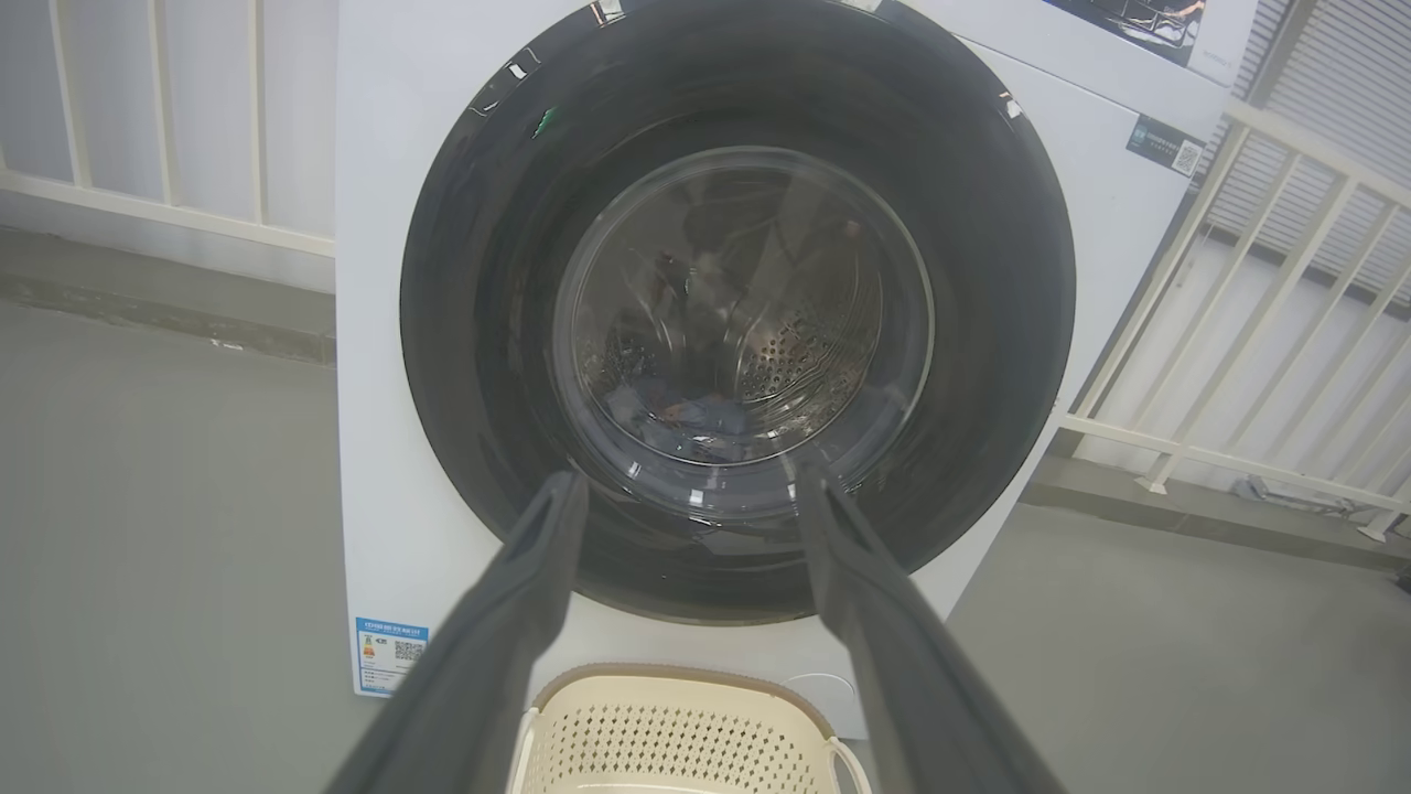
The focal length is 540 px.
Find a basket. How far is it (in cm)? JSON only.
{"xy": [639, 729], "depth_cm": 56.9}
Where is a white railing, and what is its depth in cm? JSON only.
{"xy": [1169, 442], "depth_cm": 143.1}
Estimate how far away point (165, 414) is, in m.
0.83
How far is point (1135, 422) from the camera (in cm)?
143.3
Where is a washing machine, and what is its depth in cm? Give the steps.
Position in the image: (752, 229)
Edges: (338, 367), (1090, 367)
Apparent size = 1090 - 338 = 752 px
Actual size ~ 60.8 cm
Distance from the camera = focal length * actual size / apparent size = 540 * 60.8 / 752 = 43.7 cm
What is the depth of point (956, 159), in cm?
34.6
